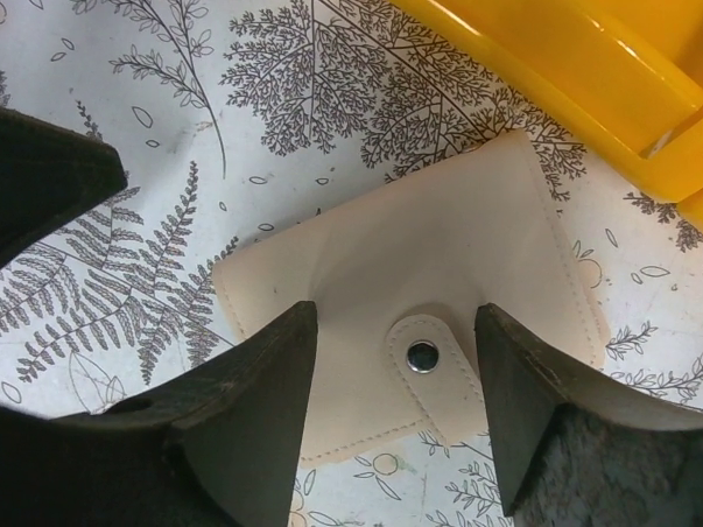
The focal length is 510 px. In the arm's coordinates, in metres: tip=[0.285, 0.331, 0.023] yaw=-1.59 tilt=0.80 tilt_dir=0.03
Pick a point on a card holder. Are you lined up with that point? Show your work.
Card holder: at (413, 259)
Where the gripper would land if it went straight down: (396, 314)
Gap right in the image: about 0.005 m
Gap up in the image: about 0.017 m
Image right, in the arm's axes = (cos(yaw), sin(yaw)) = (cos(-1.59), sin(-1.59)) = (-0.019, -1.000)
Image up, in the arm's axes = (-sin(yaw), cos(yaw)) = (1.000, -0.019)
Move = gap right * image right + gap up * image up = 0.005 * (-0.019, -1.000) + 0.017 * (1.000, -0.019) = (0.017, -0.005) m
Target = tip + move = (0.285, 0.331) + (0.017, -0.005) = (0.302, 0.326) m
Distance to move = sqrt(0.017^2 + (-0.005)^2) = 0.018 m
Lined up (within 0.02 m)? 0.018 < 0.02, so yes
